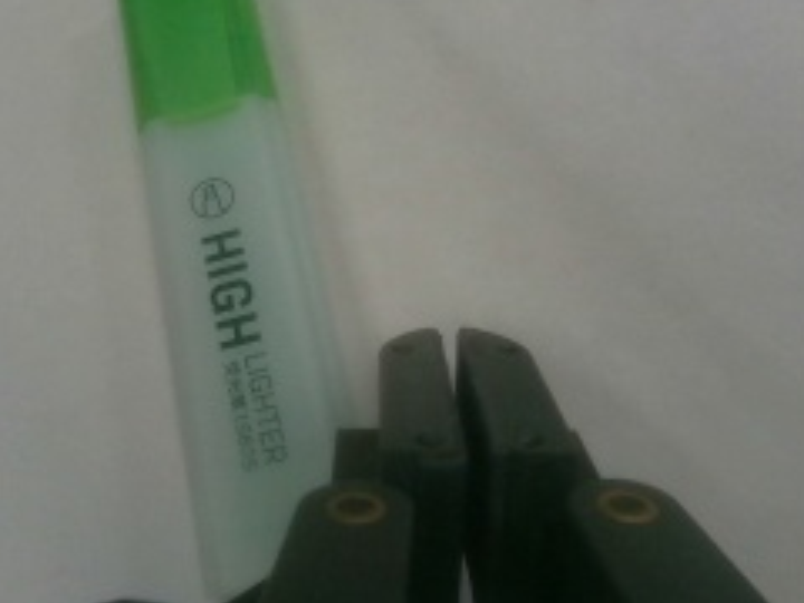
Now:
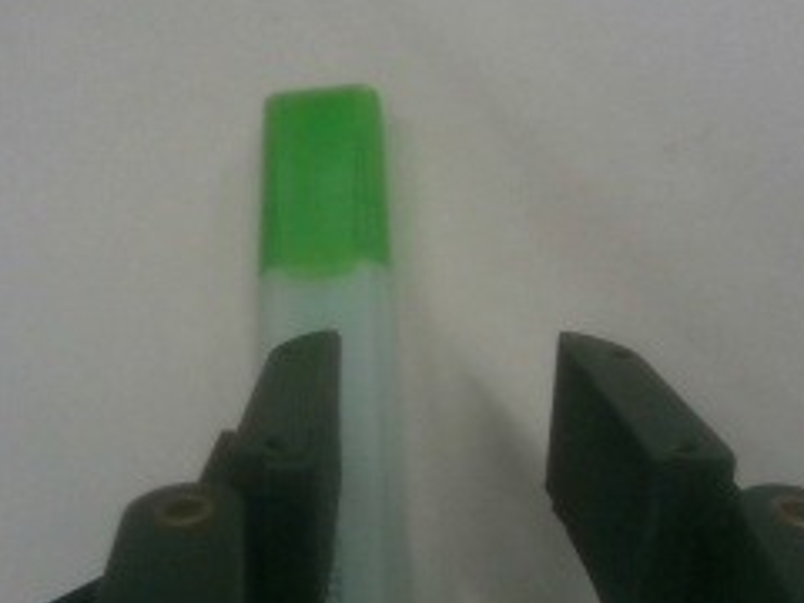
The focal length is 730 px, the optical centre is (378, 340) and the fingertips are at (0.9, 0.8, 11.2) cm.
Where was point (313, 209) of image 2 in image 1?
[188, 50]
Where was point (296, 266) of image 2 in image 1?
[175, 114]
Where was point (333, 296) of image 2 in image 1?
[220, 140]
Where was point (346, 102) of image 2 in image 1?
out of view
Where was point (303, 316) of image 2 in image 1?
[191, 169]
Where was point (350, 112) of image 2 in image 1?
out of view
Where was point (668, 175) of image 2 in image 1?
[585, 23]
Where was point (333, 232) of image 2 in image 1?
[209, 73]
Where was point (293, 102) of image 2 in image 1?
out of view
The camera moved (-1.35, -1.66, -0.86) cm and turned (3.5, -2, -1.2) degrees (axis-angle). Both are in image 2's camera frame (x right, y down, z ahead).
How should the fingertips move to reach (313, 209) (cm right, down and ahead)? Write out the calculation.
In image 1: (188, 50)
Lens distortion: small
Without the rotation = (188, 50) rotated by (-3.5, 2, 1.2) degrees = (224, 99)
Parallax in y = 99 - 209 = -110 px
Pixels from centre = 99 - 340 = -241 px
Depth = (focal length * move down - pixels from centre * move ahead) / parallax = (730 * (-1.66) - (-241) * (-0.86)) / (-110) = (-1211.8 - 207.26) / (-110) = -1419.06 / (-110) = 12.9 cm
Right of the camera = (x - centre x) * depth / focal length = (313 - 378) * 12.9 / 730 = -1.1 cm
Down from the camera = (y - centre y) * depth / focal length = (209 - 340) * 12.9 / 730 = -2.3 cm
From the fingertips = (right, down, depth) - fingertips = (-1.1, -2.3, 12.9) - (0.9, 0.8, 11.2) = (-2.0, -3.1, 1.7) cm
Would closing now pinch that exact spot? no
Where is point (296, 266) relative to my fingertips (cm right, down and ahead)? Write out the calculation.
In image 1: (175, 114)
Lens distortion: small
Without the rotation = (175, 114) rotated by (-3.5, 2, 1.2) degrees = (210, 160)
Parallax in y = 160 - 266 = -106 px
Pixels from centre = 160 - 340 = -180 px
Depth = (focal length * move down - pixels from centre * move ahead) / parallax = (730 * (-1.66) - (-180) * (-0.86)) / (-106) = (-1211.8 - 154.8) / (-106) = -1366.6 / (-106) = 12.9 cm
Right of the camera = (x - centre x) * depth / focal length = (296 - 378) * 12.9 / 730 = -1.4 cm
Down from the camera = (y - centre y) * depth / focal length = (266 - 340) * 12.9 / 730 = -1.3 cm
From the fingertips = (right, down, depth) - fingertips = (-1.4, -1.3, 12.9) - (0.9, 0.8, 11.2) = (-2.3, -2.1, 1.7) cm
Would closing now pinch that exact spot? no
